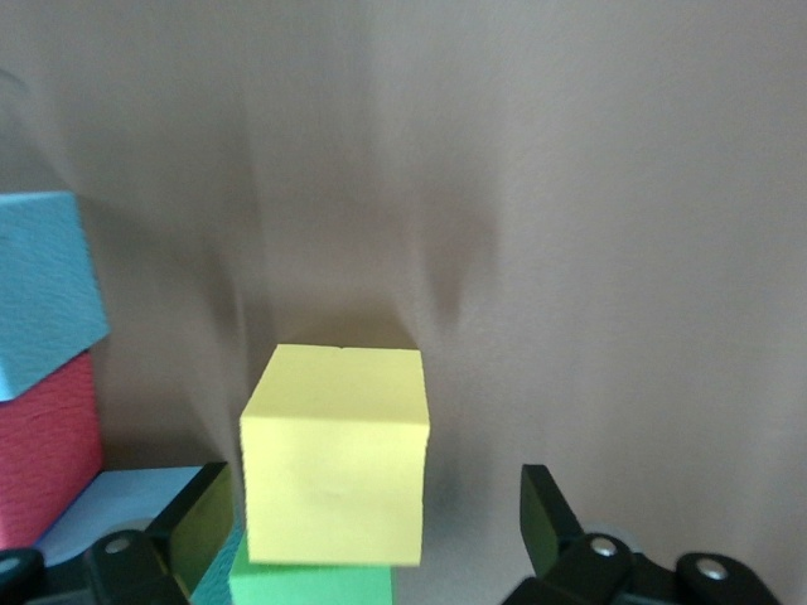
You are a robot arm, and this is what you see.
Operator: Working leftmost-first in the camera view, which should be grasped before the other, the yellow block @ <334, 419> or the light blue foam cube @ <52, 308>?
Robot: the light blue foam cube
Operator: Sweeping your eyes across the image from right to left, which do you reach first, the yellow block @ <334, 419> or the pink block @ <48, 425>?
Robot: the yellow block
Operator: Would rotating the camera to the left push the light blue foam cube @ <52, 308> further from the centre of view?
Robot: no
